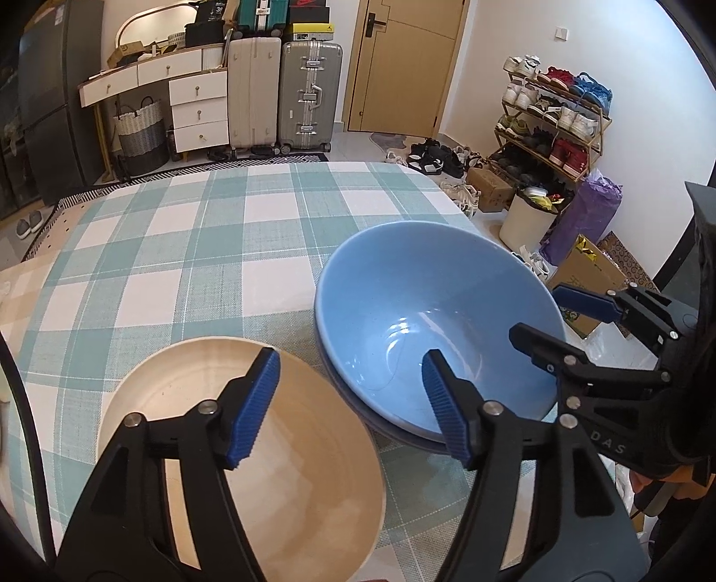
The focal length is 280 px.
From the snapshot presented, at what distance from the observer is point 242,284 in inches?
10.67

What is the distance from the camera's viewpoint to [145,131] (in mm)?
1112

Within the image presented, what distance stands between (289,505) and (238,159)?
170.2cm

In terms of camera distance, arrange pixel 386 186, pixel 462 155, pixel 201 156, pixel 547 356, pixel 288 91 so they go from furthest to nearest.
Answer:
pixel 462 155 > pixel 201 156 > pixel 288 91 > pixel 386 186 > pixel 547 356

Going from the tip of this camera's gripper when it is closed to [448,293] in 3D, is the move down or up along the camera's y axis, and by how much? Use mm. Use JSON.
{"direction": "up", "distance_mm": 23}

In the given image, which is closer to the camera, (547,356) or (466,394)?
(466,394)

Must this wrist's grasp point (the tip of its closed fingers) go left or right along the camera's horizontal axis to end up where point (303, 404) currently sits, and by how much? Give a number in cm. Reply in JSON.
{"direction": "left", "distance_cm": 3.3}

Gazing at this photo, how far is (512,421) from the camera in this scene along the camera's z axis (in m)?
0.064

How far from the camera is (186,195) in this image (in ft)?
1.225

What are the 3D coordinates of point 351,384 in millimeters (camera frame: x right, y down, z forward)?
(1, 45, 112)

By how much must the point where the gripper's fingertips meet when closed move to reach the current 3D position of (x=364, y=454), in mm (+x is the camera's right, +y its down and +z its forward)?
(9, 73, 15)

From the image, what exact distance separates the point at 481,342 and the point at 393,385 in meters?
0.082

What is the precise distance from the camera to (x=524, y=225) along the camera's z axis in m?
1.075

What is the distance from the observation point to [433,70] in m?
1.770

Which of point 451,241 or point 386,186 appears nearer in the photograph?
point 451,241

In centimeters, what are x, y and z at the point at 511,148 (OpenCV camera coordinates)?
(108.0, -87.5, 146.3)

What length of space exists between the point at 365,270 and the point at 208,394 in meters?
0.151

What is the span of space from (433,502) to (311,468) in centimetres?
9.7

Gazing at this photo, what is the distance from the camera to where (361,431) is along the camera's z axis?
15.1 cm

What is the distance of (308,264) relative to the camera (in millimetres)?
303

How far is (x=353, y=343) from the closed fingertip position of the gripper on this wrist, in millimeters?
58

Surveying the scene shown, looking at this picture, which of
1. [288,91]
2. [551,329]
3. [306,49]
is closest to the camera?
[551,329]

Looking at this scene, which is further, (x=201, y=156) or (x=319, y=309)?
(x=201, y=156)

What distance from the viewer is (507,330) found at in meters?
0.188

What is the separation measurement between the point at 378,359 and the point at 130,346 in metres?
0.231

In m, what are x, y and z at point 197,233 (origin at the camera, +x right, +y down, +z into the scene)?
(-0.198, -0.061, 0.316)

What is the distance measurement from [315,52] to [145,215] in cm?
139.9
